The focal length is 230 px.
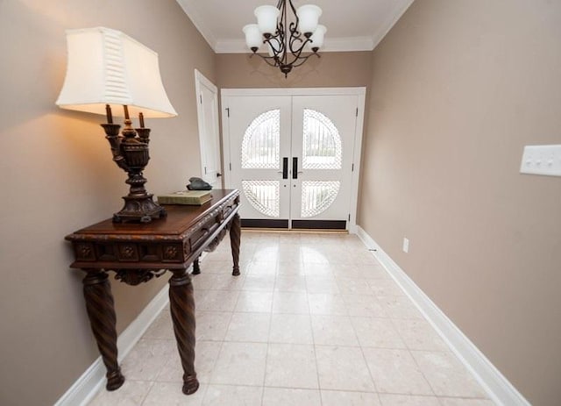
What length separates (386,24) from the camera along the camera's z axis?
247 centimetres

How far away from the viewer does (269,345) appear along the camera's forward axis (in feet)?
4.71

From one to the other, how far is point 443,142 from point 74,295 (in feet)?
7.64

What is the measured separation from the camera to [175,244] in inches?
38.0

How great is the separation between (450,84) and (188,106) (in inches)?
85.7

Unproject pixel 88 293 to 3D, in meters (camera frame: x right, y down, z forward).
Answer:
(-0.86, 0.41, 1.01)

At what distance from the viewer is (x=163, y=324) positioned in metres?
1.63

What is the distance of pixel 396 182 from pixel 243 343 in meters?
1.99

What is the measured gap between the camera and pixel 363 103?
121 inches

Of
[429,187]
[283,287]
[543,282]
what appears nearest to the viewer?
[543,282]

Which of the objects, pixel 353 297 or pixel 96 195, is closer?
pixel 96 195

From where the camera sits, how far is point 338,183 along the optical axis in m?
3.34

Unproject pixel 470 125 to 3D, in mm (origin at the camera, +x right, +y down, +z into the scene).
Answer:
(1126, -458, 1336)

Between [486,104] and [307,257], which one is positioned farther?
[307,257]

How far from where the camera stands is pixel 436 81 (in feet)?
5.40

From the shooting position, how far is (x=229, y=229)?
213 cm

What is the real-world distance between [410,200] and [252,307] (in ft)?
5.40

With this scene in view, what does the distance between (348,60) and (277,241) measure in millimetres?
2603

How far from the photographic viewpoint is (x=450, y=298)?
4.91ft

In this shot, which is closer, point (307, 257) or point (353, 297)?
point (353, 297)

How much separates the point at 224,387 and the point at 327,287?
1161 mm

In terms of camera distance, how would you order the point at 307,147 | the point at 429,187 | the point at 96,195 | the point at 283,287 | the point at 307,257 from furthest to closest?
the point at 307,147 → the point at 307,257 → the point at 283,287 → the point at 429,187 → the point at 96,195

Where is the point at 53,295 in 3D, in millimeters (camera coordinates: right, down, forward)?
(-957, 387, 948)
